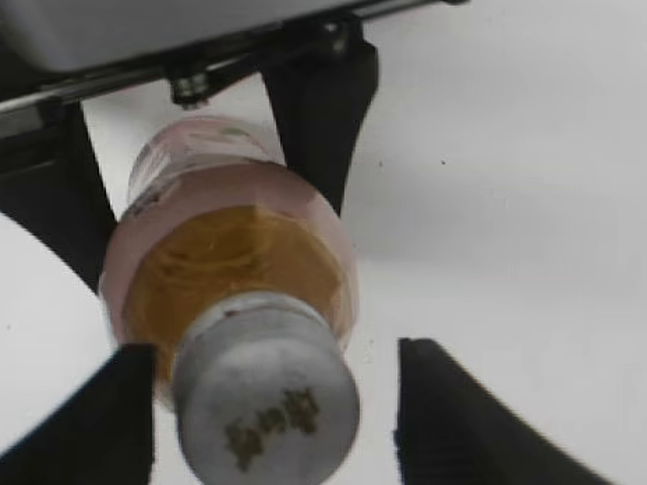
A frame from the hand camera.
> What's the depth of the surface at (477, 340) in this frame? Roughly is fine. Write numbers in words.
thirty-six centimetres
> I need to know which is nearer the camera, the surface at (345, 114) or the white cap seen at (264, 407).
the white cap seen at (264, 407)
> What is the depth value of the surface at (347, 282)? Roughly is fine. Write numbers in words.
fifteen centimetres
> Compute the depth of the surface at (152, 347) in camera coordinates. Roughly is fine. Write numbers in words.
eleven centimetres
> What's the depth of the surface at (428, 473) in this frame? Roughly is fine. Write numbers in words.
ten centimetres
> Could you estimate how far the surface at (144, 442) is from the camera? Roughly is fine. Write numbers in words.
eleven centimetres
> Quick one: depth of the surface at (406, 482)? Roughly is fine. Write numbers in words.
twelve centimetres
